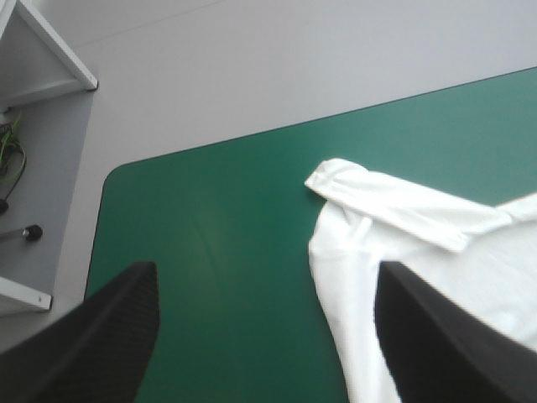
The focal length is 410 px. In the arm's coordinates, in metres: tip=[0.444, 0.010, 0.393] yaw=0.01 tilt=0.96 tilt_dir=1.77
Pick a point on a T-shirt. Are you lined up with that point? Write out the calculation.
T-shirt: pixel (472, 249)
Where the gripper would land, going straight down: (364, 398)
Error right in the picture ≈ 0.125 m
Error up in the picture ≈ 0.125 m
Picture right, in the arm's axes = (cos(yaw), sin(yaw)) = (cos(0.01), sin(0.01)) = (1.000, 0.010)
Picture up, in the arm's axes = (-sin(yaw), cos(yaw)) = (-0.010, 1.000)
Move = error right × picture right + error up × picture up = 0.125 × (1.000, 0.010) + 0.125 × (-0.010, 1.000) = (0.124, 0.126) m
Target = tip + move = (0.444, 0.010) + (0.124, 0.126) = (0.568, 0.136) m
Length of the move = √(0.124² + 0.126²) = 0.177 m
Lined up (within 0.02 m)? 0.177 ≥ 0.02, so no
